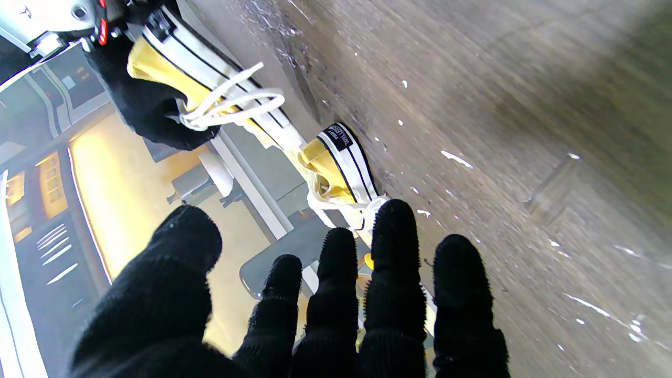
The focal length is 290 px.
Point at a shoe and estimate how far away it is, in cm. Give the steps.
Pixel: (342, 187)
Opposite edges: (308, 203), (369, 169)
Apparent size = sqrt((369 - 308)^2 + (203 - 169)^2) = 70 px
Real size: about 9.0 cm
Distance from the camera = focal length * real size / apparent size = 290 * 9.0 / 70 = 37.3 cm
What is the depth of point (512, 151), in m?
0.139
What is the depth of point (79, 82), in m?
0.863
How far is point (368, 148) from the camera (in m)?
0.321
